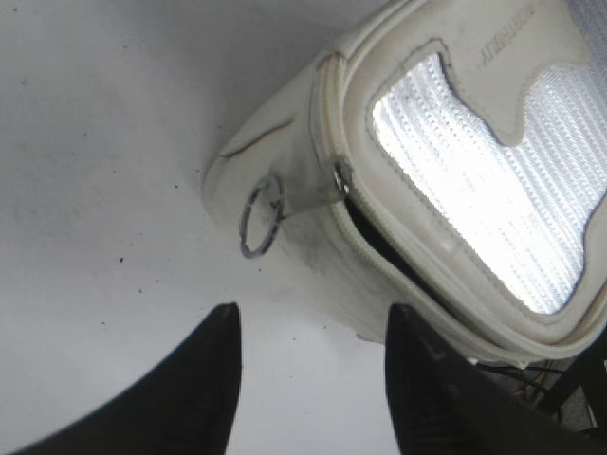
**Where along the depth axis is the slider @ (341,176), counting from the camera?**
The depth is 13.6 cm.

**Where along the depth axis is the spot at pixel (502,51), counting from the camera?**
The depth is 17.2 cm.

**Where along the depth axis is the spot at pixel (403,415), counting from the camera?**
The depth is 10.3 cm.

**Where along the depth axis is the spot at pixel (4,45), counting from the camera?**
The depth is 22.3 cm.

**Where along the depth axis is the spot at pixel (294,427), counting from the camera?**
The depth is 27.1 cm.

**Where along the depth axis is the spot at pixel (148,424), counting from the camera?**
The depth is 6.8 cm.

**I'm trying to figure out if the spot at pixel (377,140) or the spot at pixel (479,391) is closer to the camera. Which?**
Pretty sure it's the spot at pixel (479,391).

